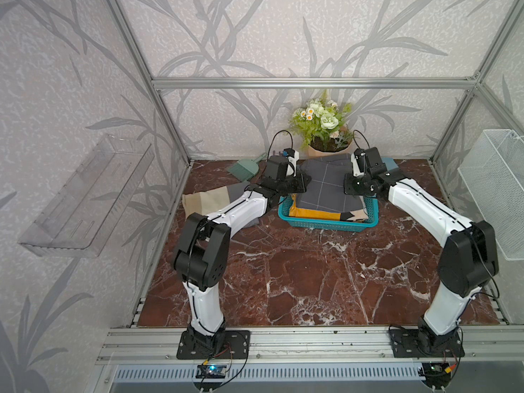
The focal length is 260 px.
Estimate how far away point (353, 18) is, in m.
0.82
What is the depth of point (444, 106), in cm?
107.2
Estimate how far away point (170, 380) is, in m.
0.71
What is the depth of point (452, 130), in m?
1.12
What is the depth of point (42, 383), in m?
0.58
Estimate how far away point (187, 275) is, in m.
0.51
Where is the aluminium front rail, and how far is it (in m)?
(118, 344), 0.768 m
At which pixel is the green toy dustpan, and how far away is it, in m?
(244, 170), 1.187 m
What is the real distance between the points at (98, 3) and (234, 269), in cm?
89.0
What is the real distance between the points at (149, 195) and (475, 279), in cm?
104.3
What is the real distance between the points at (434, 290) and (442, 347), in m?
0.19
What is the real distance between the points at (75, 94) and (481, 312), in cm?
131.2
